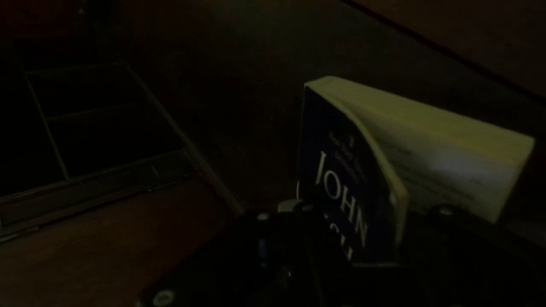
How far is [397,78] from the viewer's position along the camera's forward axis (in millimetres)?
158

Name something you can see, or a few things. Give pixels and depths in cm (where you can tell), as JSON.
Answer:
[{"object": "thick paperback", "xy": [332, 140]}, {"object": "pale pages", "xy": [448, 124], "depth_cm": 12.1}]

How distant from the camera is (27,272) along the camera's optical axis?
0.261 meters

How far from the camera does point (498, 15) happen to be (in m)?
0.119

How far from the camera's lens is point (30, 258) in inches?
10.65

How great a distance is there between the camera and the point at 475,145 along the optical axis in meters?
0.108

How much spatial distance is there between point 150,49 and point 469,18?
0.398 metres

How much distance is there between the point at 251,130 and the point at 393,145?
17.1 cm

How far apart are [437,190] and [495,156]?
0.079 ft

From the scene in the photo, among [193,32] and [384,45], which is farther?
[193,32]

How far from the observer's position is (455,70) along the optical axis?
0.136 m

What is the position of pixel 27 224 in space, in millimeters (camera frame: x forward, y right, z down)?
(293, -231, 65)

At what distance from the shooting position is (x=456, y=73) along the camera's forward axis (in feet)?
0.446

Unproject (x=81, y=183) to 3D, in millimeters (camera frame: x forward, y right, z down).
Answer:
(341, -211, 30)

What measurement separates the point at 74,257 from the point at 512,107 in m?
0.332

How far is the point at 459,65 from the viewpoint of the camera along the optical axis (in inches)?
5.30

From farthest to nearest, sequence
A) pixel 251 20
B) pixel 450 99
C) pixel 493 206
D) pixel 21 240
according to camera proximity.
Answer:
pixel 21 240, pixel 251 20, pixel 450 99, pixel 493 206

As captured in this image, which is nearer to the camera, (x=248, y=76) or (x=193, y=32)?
(x=248, y=76)
